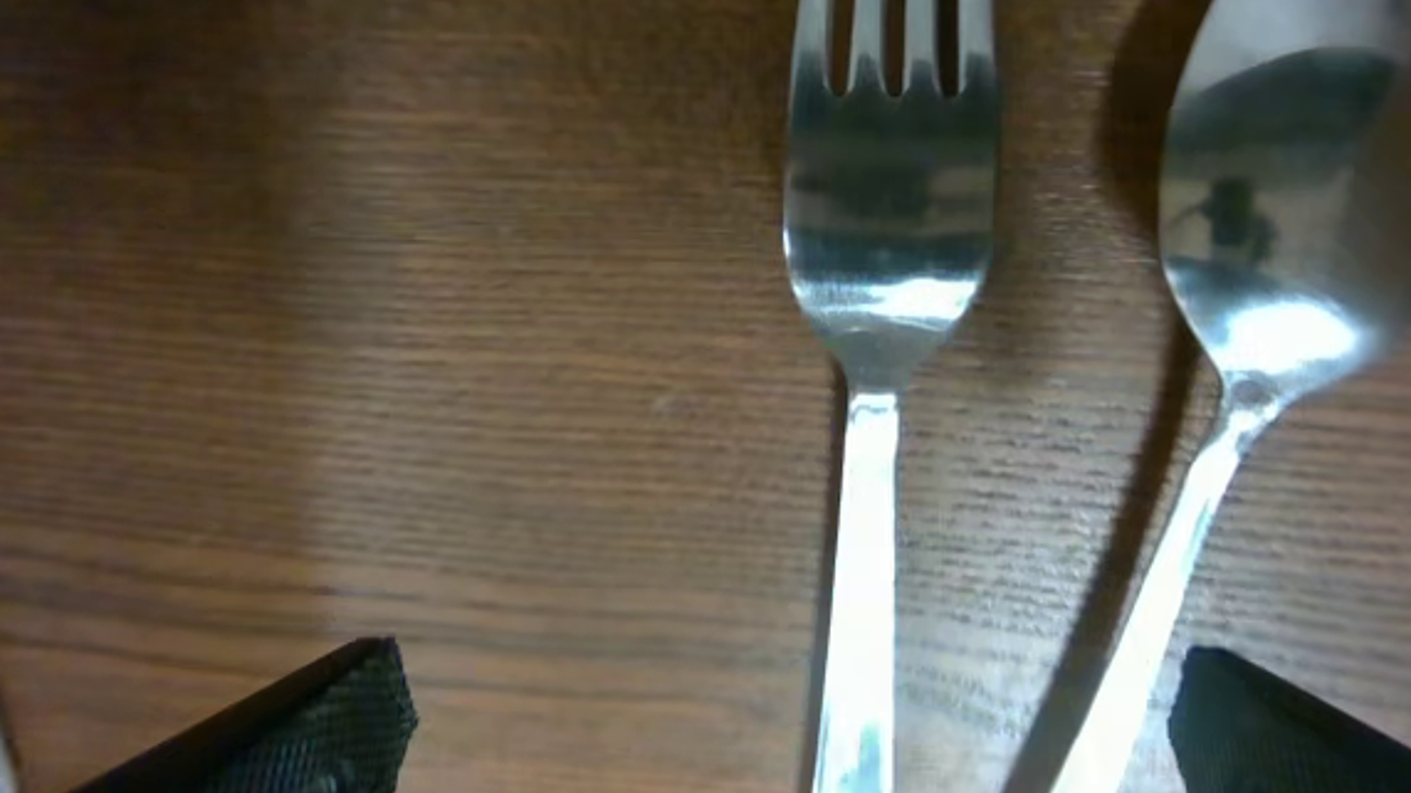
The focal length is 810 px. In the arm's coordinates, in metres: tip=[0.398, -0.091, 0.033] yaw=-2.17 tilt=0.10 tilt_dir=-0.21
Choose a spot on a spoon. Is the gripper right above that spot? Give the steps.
Spoon: at (1298, 171)
Going straight down, the gripper lands at: (793, 519)
Offset right in the image ≈ 0.063 m
Offset up in the image ≈ 0.056 m
Image right, in the arm's axes = (cos(yaw), sin(yaw)) = (cos(-2.17), sin(-2.17)) = (-0.564, -0.826)
Image up, in the arm's axes = (-sin(yaw), cos(yaw)) = (0.826, -0.564)
Move = offset right × image right + offset up × image up = 0.063 × (-0.564, -0.826) + 0.056 × (0.826, -0.564) = (0.011, -0.084) m
Target = tip + move = (0.398, -0.091) + (0.011, -0.084) = (0.409, -0.175) m
Distance to move = √(0.011² + (-0.084)²) = 0.085 m
Lined up (within 0.02 m)? 0.085 ≥ 0.02, so no
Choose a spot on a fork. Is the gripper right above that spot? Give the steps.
Fork: at (880, 221)
Going straight down, the gripper lands at: (793, 519)
Offset right in the image ≈ 0.012 m
Offset up in the image ≈ 0.050 m
Image right, in the arm's axes = (cos(yaw), sin(yaw)) = (cos(-2.17), sin(-2.17)) = (-0.564, -0.826)
Image up, in the arm's axes = (-sin(yaw), cos(yaw)) = (0.826, -0.564)
Move = offset right × image right + offset up × image up = 0.012 × (-0.564, -0.826) + 0.050 × (0.826, -0.564) = (0.035, -0.038) m
Target = tip + move = (0.398, -0.091) + (0.035, -0.038) = (0.433, -0.129) m
Distance to move = √(0.035² + (-0.038)²) = 0.052 m
Lined up (within 0.02 m)? 0.052 ≥ 0.02, so no
